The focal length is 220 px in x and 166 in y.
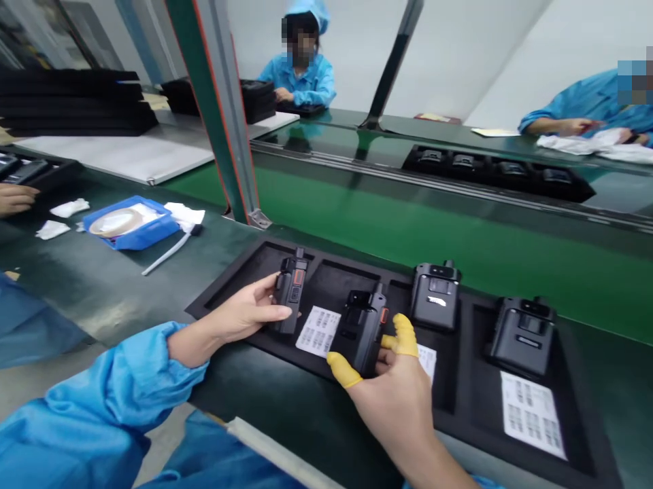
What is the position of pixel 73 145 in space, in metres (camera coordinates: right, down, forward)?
(-0.836, -0.439, 0.601)

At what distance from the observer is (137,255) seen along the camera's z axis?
38.5 centimetres

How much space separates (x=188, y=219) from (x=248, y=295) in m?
0.326

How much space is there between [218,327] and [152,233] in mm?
308

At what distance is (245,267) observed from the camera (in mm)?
366

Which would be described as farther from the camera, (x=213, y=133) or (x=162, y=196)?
(x=162, y=196)

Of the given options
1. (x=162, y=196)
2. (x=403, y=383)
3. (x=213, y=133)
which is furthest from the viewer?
(x=162, y=196)

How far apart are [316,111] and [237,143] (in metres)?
1.073

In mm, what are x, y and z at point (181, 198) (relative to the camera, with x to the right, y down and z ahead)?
(-384, -162, 526)

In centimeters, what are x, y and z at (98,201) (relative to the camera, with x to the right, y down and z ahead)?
(-59.6, -15.0, 48.2)

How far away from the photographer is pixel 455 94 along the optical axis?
2156 millimetres

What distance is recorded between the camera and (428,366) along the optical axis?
30.6 cm

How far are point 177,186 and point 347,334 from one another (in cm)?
65.5

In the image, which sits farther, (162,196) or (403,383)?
(162,196)

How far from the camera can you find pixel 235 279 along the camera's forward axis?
1.134ft

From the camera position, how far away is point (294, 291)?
0.248 metres

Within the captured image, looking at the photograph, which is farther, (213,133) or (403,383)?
(213,133)

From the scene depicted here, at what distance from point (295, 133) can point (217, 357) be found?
176.8cm

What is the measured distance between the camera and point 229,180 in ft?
1.216

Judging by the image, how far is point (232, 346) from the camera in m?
0.289

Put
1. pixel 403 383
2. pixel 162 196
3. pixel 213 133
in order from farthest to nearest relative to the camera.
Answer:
pixel 162 196, pixel 213 133, pixel 403 383

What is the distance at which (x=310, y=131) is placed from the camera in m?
1.614

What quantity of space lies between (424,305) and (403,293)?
0.122 ft
